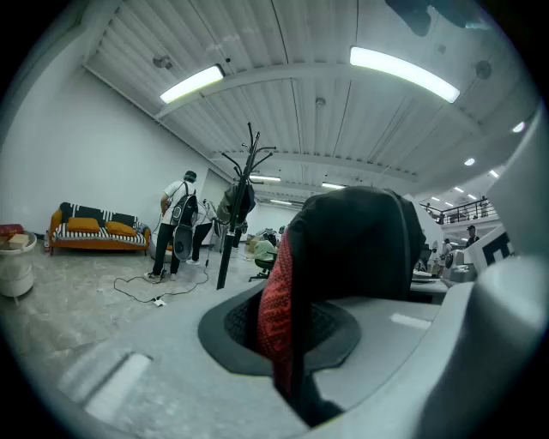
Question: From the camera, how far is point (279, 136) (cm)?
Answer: Estimated at 239.4 cm.

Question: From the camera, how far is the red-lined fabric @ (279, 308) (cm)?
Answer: Estimated at 6.7 cm.

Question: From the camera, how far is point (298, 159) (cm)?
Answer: Estimated at 281.3 cm.

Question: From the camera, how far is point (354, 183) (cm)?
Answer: Estimated at 347.0 cm.

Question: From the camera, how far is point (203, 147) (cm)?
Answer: Estimated at 313.9 cm.

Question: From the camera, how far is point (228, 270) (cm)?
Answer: Estimated at 257.6 cm.

